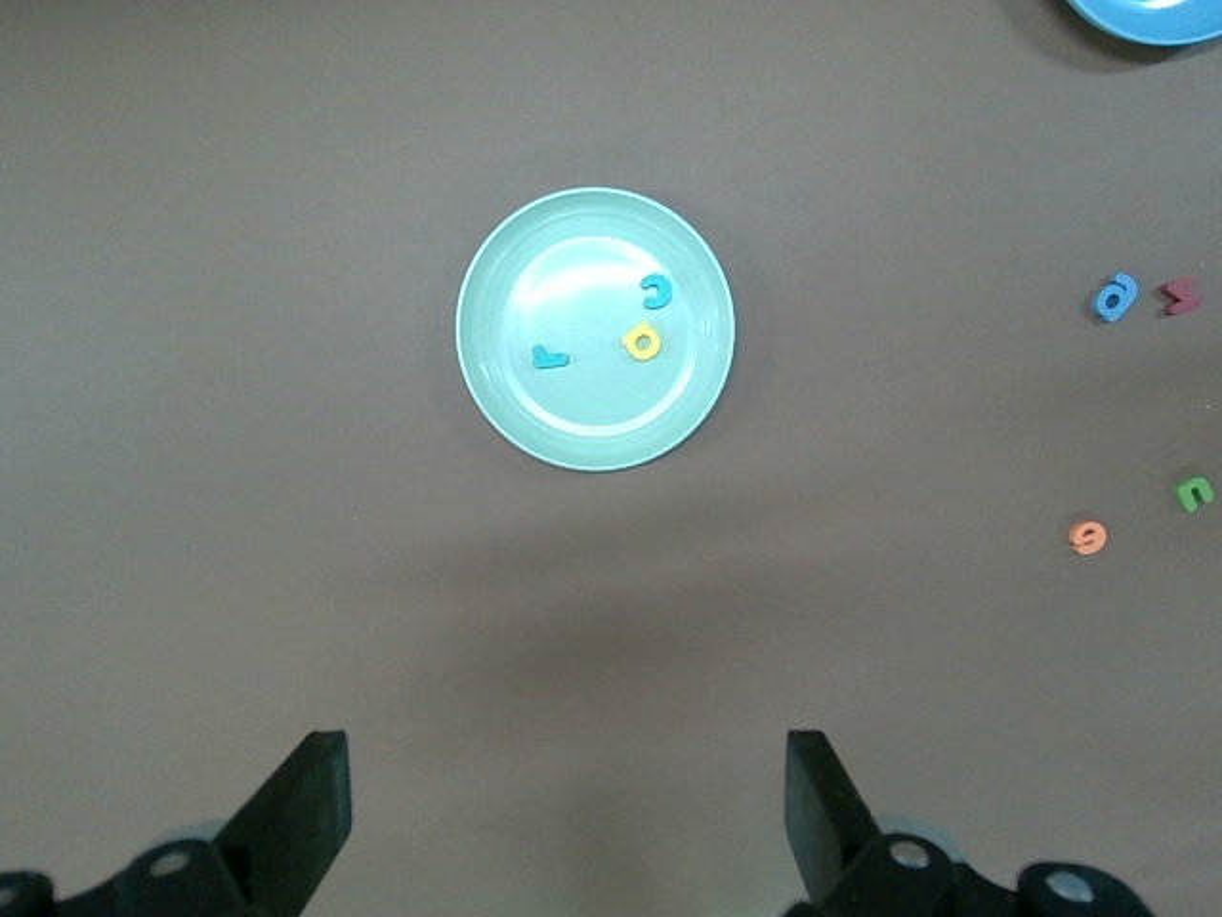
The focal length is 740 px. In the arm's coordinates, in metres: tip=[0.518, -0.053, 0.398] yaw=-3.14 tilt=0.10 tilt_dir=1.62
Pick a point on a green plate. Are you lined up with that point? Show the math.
Green plate: at (596, 306)
Spot straight below the gripper: (600, 455)
Offset right in the image ≈ -0.001 m
Offset up in the image ≈ 0.108 m
Image right, in the arm's axes = (cos(yaw), sin(yaw)) = (cos(-3.14), sin(-3.14)) = (-1.000, -0.002)
Image up, in the arm's axes = (-sin(yaw), cos(yaw)) = (0.002, -1.000)
Move = offset right × image right + offset up × image up = -0.001 × (-1.000, -0.002) + 0.108 × (0.002, -1.000) = (0.001, -0.108) m
Goal = tip + move = (0.518, -0.053) + (0.001, -0.108) = (0.519, -0.161) m
Length of the move = √(0.001² + (-0.108)²) = 0.108 m
Lined up (within 0.02 m)? 0.108 ≥ 0.02, so no
